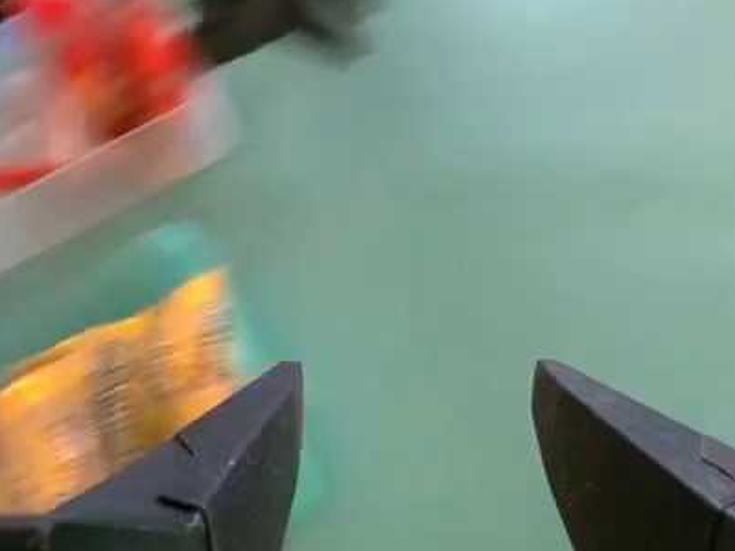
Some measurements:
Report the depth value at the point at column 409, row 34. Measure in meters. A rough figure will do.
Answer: 0.48 meters
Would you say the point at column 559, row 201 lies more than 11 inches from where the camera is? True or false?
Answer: true
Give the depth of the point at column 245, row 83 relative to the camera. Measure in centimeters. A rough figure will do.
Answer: 50 centimeters
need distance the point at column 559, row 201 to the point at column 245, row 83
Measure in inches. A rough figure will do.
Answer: 11 inches
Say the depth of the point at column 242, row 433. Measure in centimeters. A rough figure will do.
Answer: 8 centimeters
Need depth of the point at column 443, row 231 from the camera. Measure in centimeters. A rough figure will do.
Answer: 39 centimeters
